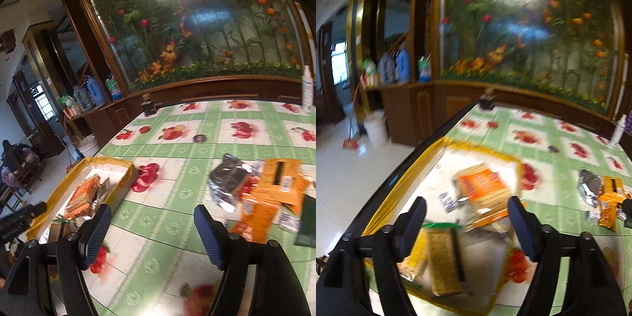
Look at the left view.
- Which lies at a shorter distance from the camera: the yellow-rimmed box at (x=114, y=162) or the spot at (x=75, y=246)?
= spot at (x=75, y=246)
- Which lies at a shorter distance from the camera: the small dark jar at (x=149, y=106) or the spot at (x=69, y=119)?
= small dark jar at (x=149, y=106)
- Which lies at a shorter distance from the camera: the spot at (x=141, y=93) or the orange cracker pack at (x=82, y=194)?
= orange cracker pack at (x=82, y=194)
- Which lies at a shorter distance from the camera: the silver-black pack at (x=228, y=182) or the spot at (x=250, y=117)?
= silver-black pack at (x=228, y=182)
